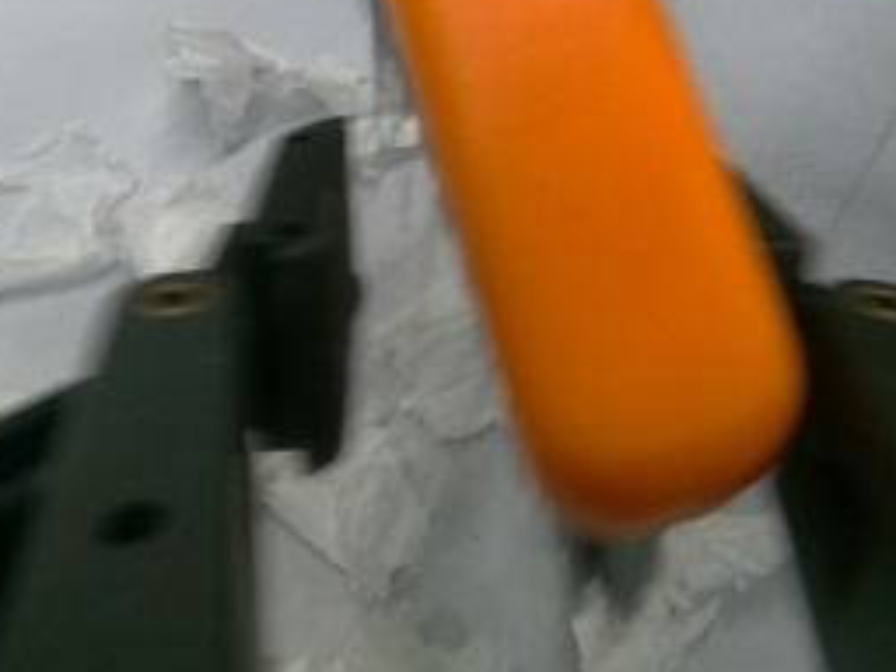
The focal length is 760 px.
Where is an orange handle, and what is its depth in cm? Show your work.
Pixel: (635, 313)
Edges: (449, 199), (706, 116)
Apparent size = √((706 - 449)² + (199 - 116)²) = 270 px
Actual size ≈ 2.7 cm
Depth = focal length × actual size / apparent size = 760 × 2.7 / 270 = 7.6 cm
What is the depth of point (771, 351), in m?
0.071
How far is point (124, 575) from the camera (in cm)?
5.1
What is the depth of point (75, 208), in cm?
20.9
